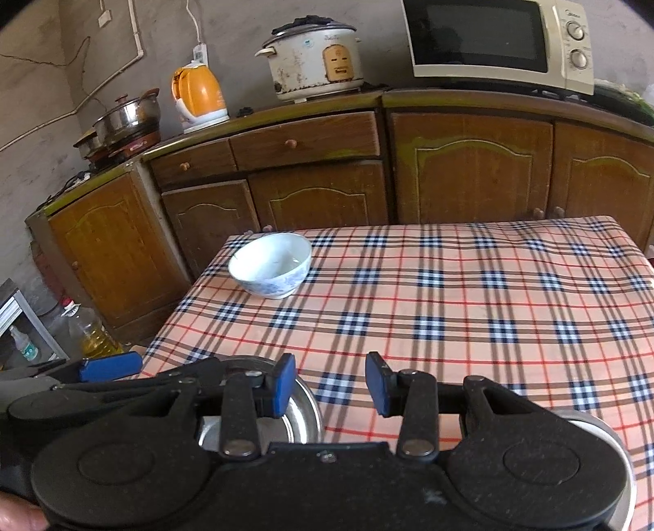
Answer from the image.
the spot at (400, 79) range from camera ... 86.9 centimeters
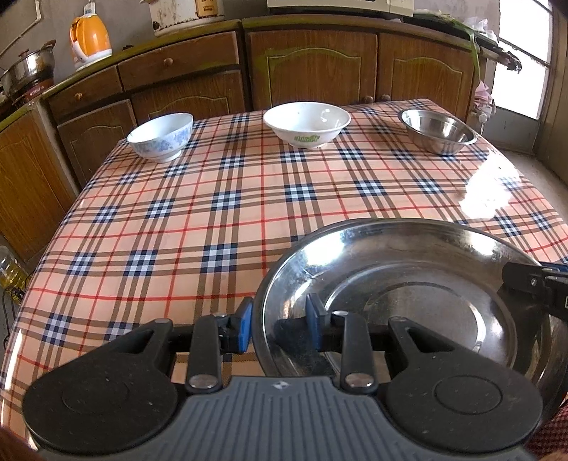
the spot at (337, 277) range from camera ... 19.6 centimeters
